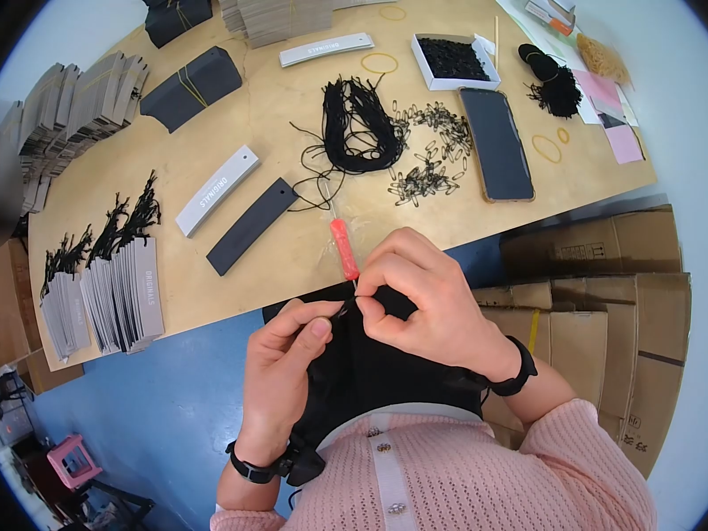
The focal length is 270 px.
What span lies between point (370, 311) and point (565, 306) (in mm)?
700

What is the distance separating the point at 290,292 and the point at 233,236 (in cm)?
9.2

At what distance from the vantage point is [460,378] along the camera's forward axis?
260 millimetres

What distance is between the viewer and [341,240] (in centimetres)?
28.6

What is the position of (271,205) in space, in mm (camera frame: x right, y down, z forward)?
(-92, -67, 288)

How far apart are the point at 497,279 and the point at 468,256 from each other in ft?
0.513

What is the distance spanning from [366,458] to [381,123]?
37.3 centimetres

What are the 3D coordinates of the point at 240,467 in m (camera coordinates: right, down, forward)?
(-0.125, 0.214, 0.212)

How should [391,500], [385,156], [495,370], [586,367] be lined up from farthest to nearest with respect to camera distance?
[586,367]
[385,156]
[495,370]
[391,500]

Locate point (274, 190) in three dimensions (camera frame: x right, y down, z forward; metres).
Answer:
(-0.089, -0.084, 0.287)

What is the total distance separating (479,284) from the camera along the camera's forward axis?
1017mm

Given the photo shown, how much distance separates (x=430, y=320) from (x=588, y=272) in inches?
30.71

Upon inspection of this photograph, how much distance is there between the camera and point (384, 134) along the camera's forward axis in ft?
0.950

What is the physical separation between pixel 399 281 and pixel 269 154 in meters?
0.227

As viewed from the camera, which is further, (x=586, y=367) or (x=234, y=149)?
(x=586, y=367)

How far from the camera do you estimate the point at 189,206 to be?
284 mm

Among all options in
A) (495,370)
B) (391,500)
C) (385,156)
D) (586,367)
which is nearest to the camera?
(391,500)

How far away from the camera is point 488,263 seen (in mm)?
1029

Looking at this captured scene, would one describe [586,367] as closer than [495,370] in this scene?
No

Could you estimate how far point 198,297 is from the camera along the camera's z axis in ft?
0.963

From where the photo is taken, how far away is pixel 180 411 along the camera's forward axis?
1046 mm

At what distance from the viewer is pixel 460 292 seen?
0.596 feet

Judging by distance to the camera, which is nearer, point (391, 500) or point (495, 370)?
point (391, 500)
